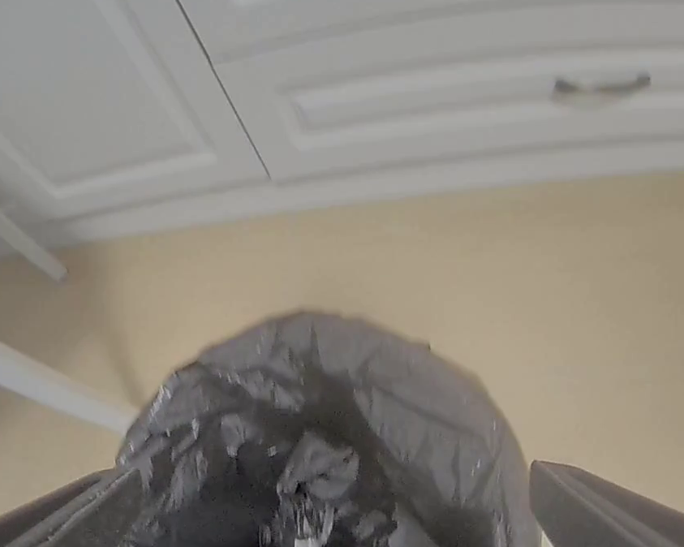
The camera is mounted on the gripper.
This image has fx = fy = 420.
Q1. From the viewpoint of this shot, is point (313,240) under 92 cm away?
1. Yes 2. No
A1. 1. Yes

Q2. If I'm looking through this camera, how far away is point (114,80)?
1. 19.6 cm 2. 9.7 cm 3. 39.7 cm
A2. 3. 39.7 cm

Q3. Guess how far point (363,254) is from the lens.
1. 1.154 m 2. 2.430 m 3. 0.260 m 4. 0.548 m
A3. 4. 0.548 m

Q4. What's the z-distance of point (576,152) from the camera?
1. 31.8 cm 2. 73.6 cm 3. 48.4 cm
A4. 3. 48.4 cm

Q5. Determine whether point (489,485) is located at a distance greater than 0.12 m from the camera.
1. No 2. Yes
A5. 2. Yes

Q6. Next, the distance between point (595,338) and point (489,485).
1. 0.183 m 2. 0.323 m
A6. 2. 0.323 m

